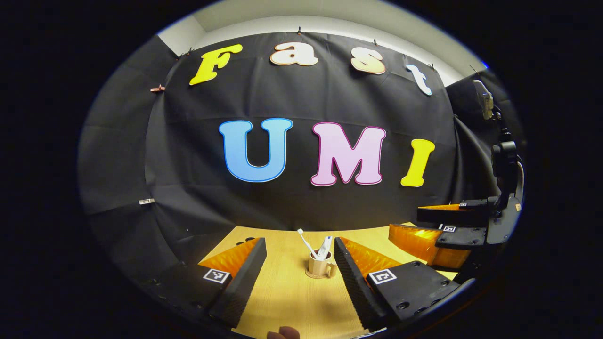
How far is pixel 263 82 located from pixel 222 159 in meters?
0.452

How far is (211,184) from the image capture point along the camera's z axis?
666 mm

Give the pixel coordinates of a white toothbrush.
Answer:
[305,241]

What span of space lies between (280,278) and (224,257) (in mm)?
475

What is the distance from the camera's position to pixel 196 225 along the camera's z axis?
637mm

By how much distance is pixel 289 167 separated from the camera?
659mm

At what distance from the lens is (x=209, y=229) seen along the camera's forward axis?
26.93 inches

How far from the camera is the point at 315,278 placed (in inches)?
16.43

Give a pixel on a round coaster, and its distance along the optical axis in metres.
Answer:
(316,275), 0.435 metres

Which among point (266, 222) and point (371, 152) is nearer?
point (371, 152)

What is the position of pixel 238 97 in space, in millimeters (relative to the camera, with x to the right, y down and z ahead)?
(-291, -399, 574)

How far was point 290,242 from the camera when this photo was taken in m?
0.677

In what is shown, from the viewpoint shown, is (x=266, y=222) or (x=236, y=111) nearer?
(x=236, y=111)

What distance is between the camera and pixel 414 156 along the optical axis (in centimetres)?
64.0

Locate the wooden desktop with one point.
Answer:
(292,296)

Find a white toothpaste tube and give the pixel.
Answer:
[324,246]

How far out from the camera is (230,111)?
589 mm

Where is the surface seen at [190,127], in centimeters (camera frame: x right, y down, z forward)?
(-56.9, -26.7, 59.2)

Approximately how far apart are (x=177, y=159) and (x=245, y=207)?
0.487m

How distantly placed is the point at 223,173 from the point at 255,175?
0.168 metres
